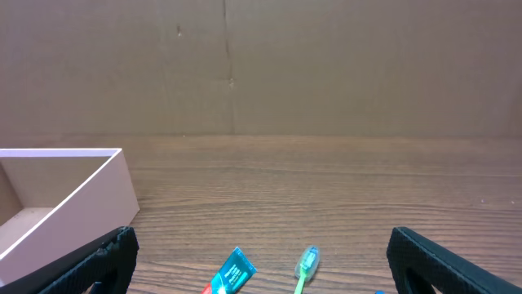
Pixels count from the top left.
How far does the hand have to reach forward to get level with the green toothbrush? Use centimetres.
13
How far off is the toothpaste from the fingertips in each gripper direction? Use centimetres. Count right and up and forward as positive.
-2, -17, 13
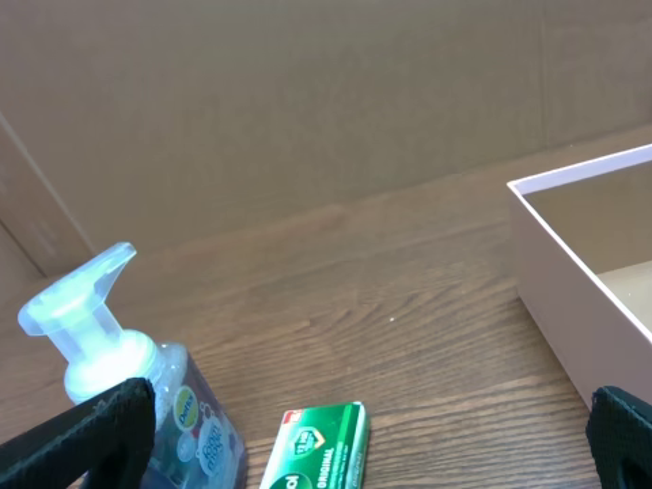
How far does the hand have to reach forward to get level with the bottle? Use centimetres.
9
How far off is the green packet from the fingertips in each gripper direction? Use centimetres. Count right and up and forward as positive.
-3, -15, 11
